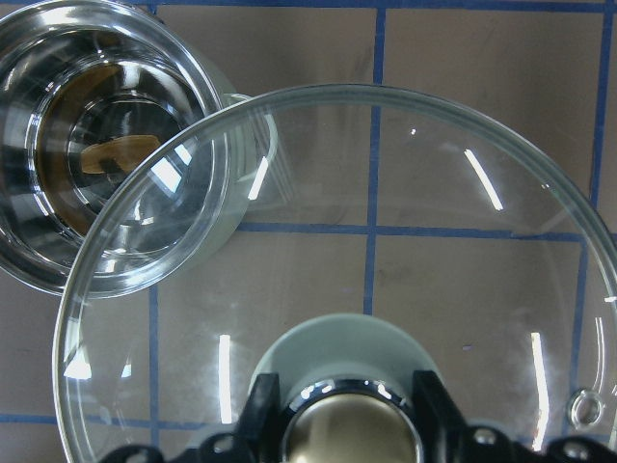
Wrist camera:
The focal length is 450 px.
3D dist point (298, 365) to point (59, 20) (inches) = 14.3
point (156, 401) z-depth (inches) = 19.3
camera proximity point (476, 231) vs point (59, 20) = point (59, 20)
